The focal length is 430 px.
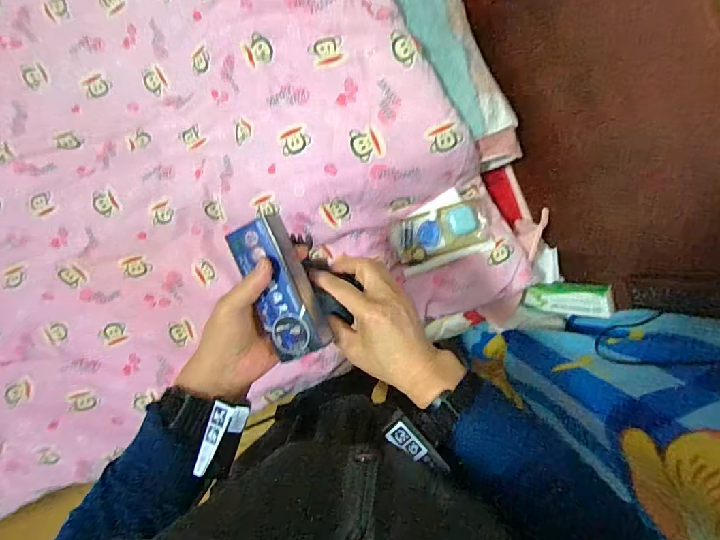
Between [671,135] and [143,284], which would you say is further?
[143,284]

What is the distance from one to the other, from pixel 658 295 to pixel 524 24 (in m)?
0.456

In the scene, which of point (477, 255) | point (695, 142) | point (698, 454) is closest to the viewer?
point (698, 454)

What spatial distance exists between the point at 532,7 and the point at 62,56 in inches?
31.57

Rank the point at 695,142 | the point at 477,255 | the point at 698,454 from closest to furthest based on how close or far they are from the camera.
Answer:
the point at 698,454, the point at 695,142, the point at 477,255

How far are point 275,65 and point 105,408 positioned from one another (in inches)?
26.85

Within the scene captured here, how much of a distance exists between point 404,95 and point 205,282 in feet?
1.567

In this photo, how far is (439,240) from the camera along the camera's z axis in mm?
747

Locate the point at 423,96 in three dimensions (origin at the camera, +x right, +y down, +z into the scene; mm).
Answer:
(94, -258, 630)

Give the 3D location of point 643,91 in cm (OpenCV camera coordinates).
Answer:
(37.8, -23.8, 56.2)

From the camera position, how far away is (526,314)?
0.792 metres

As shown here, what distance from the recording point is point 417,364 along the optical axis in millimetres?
414

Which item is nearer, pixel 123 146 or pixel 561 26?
pixel 561 26

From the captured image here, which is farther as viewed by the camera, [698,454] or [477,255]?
[477,255]

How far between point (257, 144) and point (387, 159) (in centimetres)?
21.8

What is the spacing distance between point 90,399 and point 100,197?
363 mm

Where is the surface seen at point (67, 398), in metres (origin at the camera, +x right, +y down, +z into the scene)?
(-0.514, 0.226, 0.782)

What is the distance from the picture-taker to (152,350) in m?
0.801

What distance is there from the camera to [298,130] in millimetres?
668

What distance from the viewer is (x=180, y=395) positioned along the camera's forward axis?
401 millimetres

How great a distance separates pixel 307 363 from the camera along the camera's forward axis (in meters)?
0.786

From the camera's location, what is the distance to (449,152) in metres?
0.666

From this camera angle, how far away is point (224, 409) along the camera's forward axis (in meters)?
0.383
